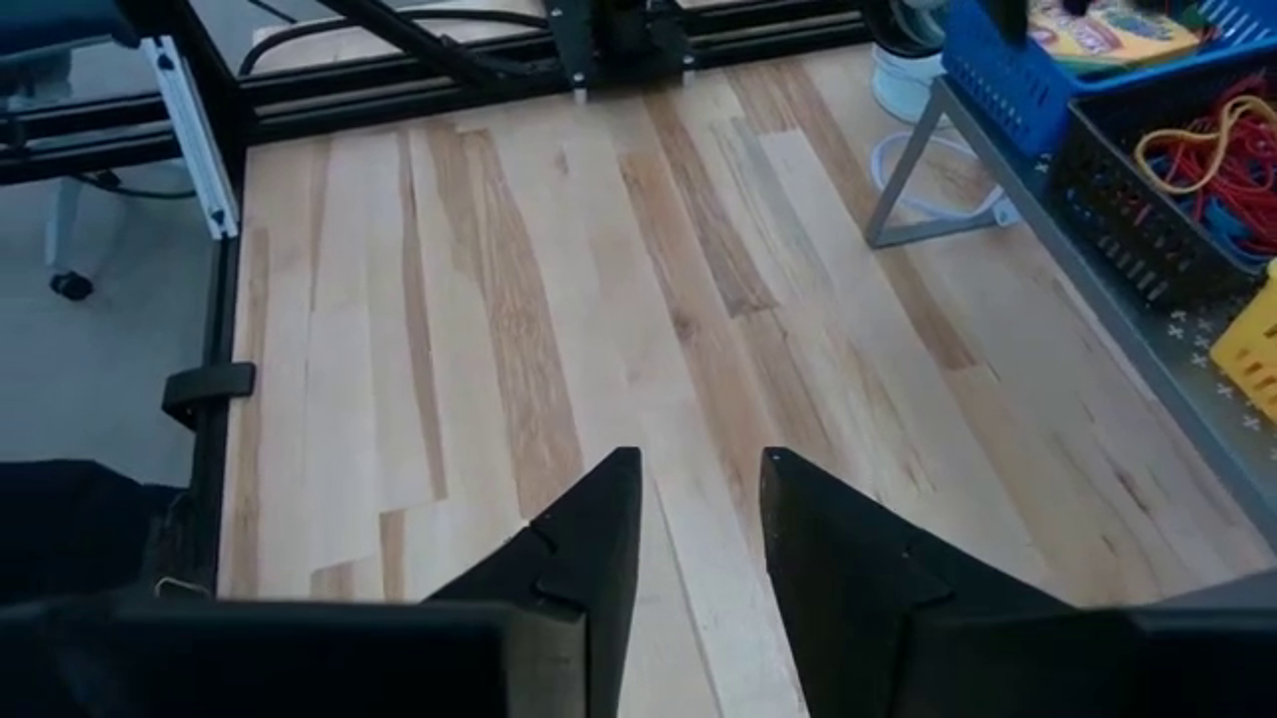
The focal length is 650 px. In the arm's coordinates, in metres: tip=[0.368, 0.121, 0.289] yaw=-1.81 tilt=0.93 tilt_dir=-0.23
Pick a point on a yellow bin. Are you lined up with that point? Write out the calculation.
Yellow bin: pixel (1244, 352)
Where the gripper would land if lowered vertically: (667, 683)
Offset right in the picture ≈ 0.242 m
Offset up in the picture ≈ 0.108 m
Picture right, in the arm's axes = (cos(yaw), sin(yaw)) = (cos(-1.81), sin(-1.81)) = (-0.237, -0.972)
Picture up, in the arm's axes = (-sin(yaw), cos(yaw)) = (0.972, -0.237)
Move = offset right × picture right + offset up × picture up = 0.242 × (-0.237, -0.972) + 0.108 × (0.972, -0.237) = (0.048, -0.261) m
Goal = tip + move = (0.368, 0.121) + (0.048, -0.261) = (0.416, -0.140) m
Length of the move = √(0.048² + (-0.261)²) = 0.265 m
Lined up (within 0.02 m)? 0.265 ≥ 0.02, so no
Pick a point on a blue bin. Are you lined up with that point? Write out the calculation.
Blue bin: pixel (1022, 88)
Where the gripper would land if lowered vertically: (667, 683)
Offset right in the picture ≈ 0.188 m
Offset up in the picture ≈ 0.260 m
Picture right, in the arm's axes = (cos(yaw), sin(yaw)) = (cos(-1.81), sin(-1.81)) = (-0.237, -0.972)
Picture up, in the arm's axes = (-sin(yaw), cos(yaw)) = (0.972, -0.237)
Move = offset right × picture right + offset up × picture up = 0.188 × (-0.237, -0.972) + 0.260 × (0.972, -0.237) = (0.208, -0.244) m
Goal = tip + move = (0.368, 0.121) + (0.208, -0.244) = (0.576, -0.123) m
Length of the move = √(0.208² + (-0.244)²) = 0.321 m
Lined up (within 0.02 m)? 0.321 ≥ 0.02, so no
